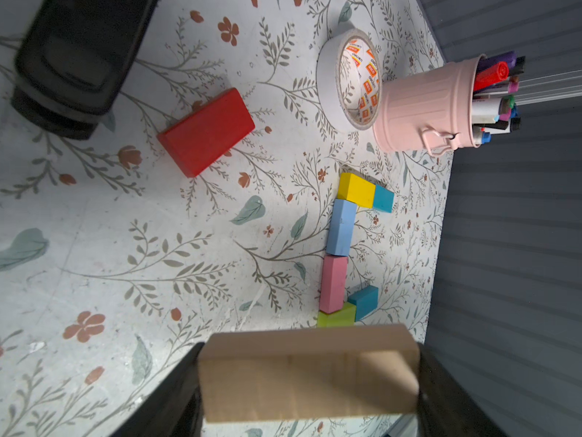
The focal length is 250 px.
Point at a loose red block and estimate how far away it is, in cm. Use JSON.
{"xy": [206, 132], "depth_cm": 15.9}
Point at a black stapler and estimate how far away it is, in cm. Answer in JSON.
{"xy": [79, 57], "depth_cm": 9.3}
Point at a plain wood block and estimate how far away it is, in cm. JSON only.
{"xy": [307, 373], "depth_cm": 7.9}
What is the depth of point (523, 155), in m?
0.571
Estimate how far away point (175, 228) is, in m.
0.165
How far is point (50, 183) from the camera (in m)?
0.122
